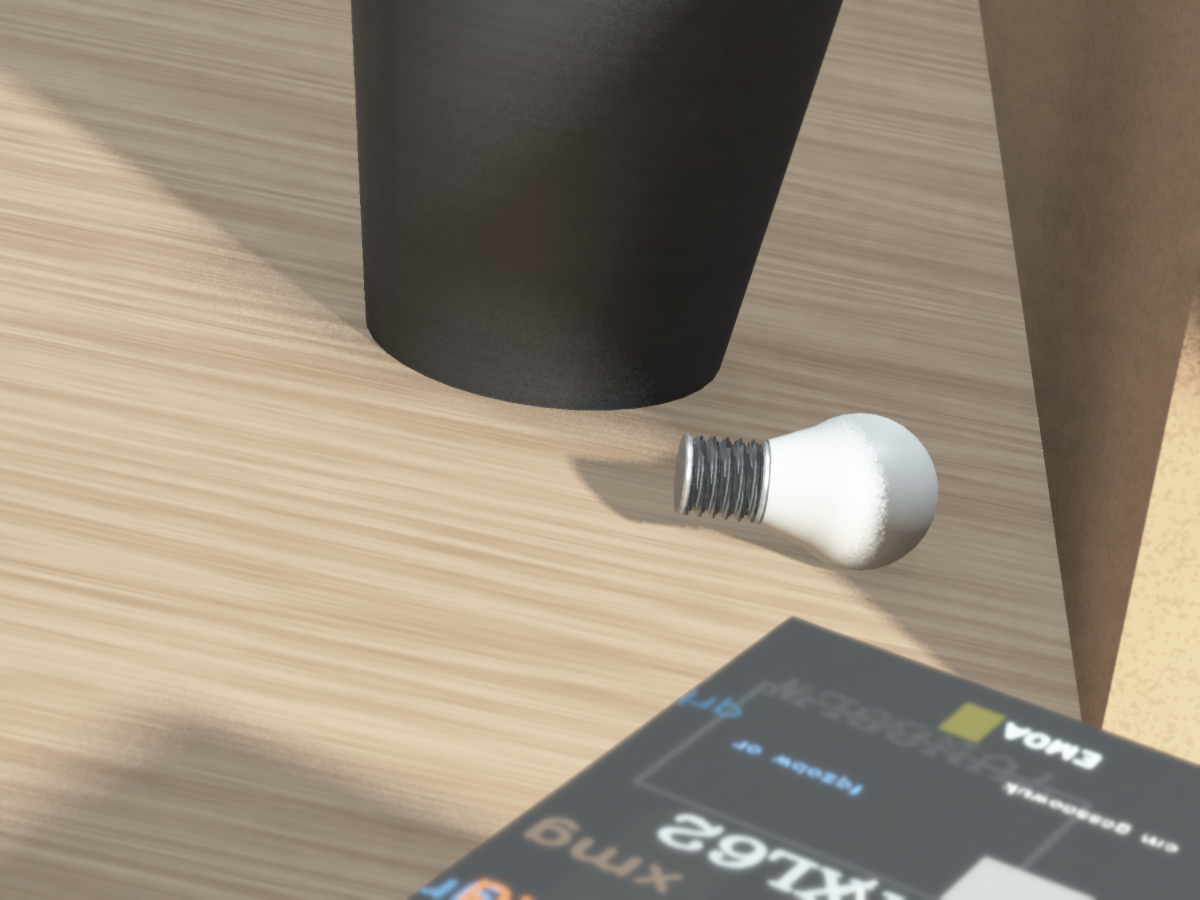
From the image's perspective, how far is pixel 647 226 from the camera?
1.914ft

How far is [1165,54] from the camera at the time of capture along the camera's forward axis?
536 mm

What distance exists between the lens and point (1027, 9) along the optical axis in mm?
722

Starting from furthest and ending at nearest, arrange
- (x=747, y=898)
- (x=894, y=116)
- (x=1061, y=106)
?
1. (x=894, y=116)
2. (x=1061, y=106)
3. (x=747, y=898)

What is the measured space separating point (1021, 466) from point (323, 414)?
107mm

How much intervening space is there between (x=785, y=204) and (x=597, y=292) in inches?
4.47

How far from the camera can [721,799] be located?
1.145 ft

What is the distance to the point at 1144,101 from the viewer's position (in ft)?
1.804

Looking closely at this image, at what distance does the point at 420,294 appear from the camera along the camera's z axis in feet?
1.959

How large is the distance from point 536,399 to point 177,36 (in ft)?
0.549

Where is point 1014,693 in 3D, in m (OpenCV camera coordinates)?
(0.056, 0.033, 0.532)

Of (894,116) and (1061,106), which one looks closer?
(1061,106)

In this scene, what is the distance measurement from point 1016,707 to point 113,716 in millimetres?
156

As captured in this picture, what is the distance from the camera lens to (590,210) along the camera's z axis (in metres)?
0.580

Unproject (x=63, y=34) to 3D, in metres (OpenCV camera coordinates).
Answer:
(-0.099, -0.076, 0.726)

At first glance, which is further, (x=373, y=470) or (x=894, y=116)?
(x=894, y=116)

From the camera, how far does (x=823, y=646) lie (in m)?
0.379

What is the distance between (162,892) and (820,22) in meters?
0.192

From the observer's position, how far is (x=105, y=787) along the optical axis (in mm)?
476

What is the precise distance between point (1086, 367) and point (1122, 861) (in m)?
0.229

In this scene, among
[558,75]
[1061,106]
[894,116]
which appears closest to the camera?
[558,75]

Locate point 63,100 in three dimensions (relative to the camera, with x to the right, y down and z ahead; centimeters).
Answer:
(-9.4, -6.1, 69.4)

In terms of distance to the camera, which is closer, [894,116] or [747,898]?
[747,898]
